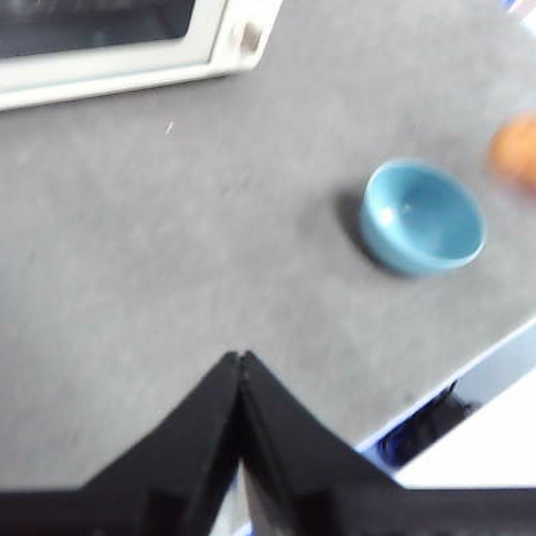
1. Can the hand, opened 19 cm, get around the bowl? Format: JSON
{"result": true}
